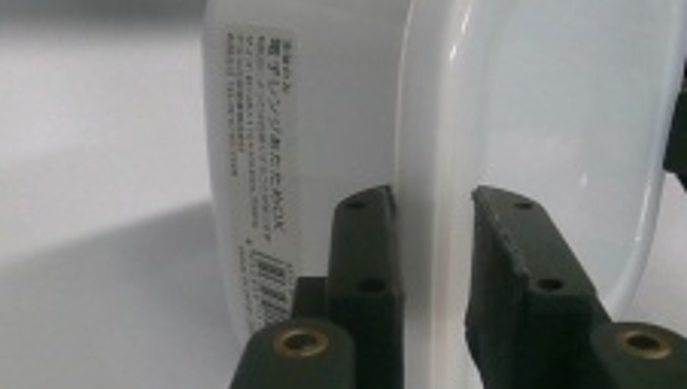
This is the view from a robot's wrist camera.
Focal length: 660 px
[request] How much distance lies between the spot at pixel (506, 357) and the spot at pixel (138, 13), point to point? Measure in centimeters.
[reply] 20.1cm
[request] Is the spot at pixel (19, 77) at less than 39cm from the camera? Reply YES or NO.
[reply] YES
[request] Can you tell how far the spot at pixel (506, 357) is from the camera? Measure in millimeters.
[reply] 83mm
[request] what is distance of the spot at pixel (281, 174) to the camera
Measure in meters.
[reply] 0.151m
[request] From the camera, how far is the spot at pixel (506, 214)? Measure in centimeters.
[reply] 10.1cm
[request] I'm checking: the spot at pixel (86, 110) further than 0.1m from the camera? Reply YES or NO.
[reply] YES
